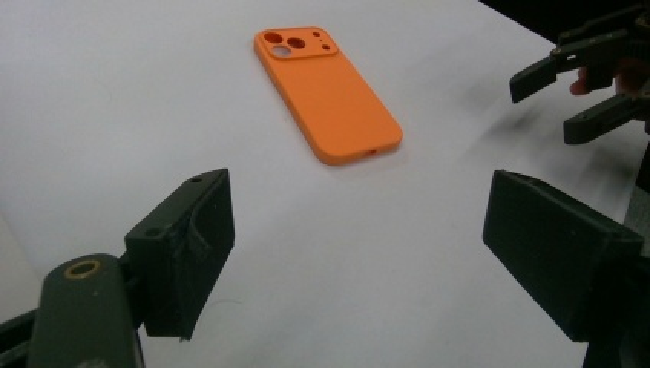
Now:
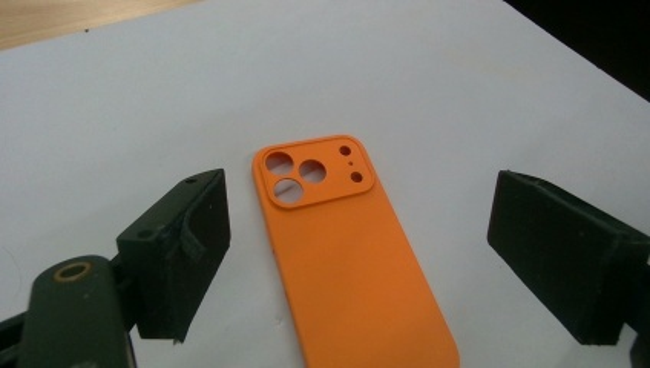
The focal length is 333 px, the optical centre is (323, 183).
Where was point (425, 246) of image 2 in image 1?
[375, 89]
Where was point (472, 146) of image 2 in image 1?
[403, 43]
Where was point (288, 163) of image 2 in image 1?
[279, 38]
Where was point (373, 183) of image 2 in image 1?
[337, 50]
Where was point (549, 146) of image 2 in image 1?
[455, 45]
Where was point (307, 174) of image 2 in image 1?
[293, 44]
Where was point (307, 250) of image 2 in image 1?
[299, 80]
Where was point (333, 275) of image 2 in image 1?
[317, 91]
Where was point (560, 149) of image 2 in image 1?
[463, 47]
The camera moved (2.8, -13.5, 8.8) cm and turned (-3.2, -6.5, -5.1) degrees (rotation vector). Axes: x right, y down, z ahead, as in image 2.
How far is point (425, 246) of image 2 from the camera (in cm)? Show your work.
Match in image 1: (375, 89)
Lens distortion: small
Corrected for the turn = (375, 89) rotated by (3.2, 6.5, 5.1) degrees = (425, 73)
Disparity in y = 73 - 246 = -173 px
Pixels from centre = 73 - 183 = -110 px
Depth = (focal length × move down - pixels from centre × move ahead) / disparity = (333 × (-13.5) - (-110) × 8.8) / (-173) = (-4495.5 - (-968)) / (-173) = -3527.5 / (-173) = 20.4 cm
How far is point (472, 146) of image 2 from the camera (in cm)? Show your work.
Match in image 1: (403, 43)
Lens distortion: small
Corrected for the turn = (403, 43) rotated by (3.2, 6.5, 5.1) degrees = (461, 25)
Disparity in y = 25 - 146 = -121 px
Pixels from centre = 25 - 183 = -158 px
Depth = (focal length × move down - pixels from centre × move ahead) / disparity = (333 × (-13.5) - (-158) × 8.8) / (-121) = (-4495.5 - (-1390.4)) / (-121) = -3105.1 / (-121) = 25.7 cm
